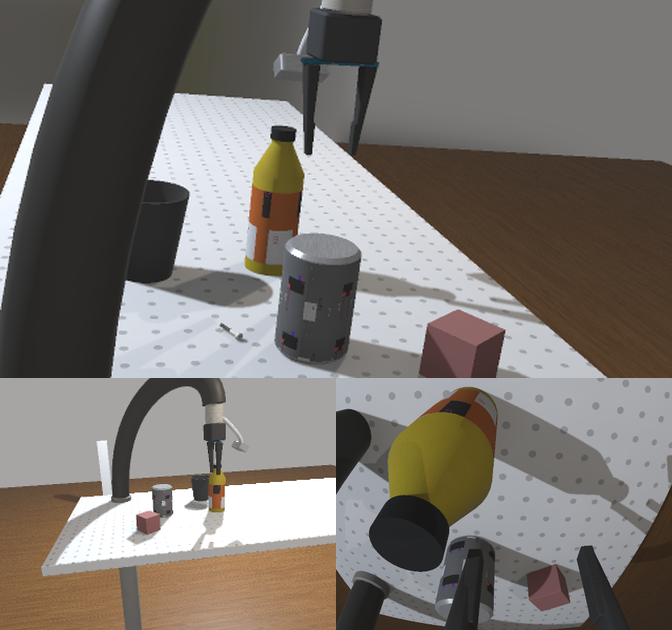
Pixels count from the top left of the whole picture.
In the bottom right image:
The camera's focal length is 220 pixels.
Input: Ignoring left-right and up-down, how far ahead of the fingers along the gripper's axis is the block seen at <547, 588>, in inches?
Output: ~4.2 in
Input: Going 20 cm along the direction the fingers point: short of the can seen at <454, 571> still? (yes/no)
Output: no
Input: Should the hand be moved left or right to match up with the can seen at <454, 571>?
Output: left
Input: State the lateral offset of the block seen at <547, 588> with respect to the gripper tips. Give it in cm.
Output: right by 5.3 cm
